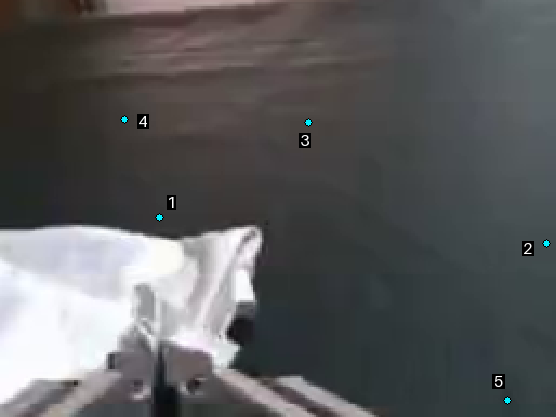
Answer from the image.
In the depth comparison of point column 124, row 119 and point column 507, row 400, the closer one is point column 507, row 400.
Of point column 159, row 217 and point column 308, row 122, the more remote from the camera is point column 308, row 122.
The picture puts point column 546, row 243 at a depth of 0.289 metres.
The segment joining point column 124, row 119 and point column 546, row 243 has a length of 0.232 metres.
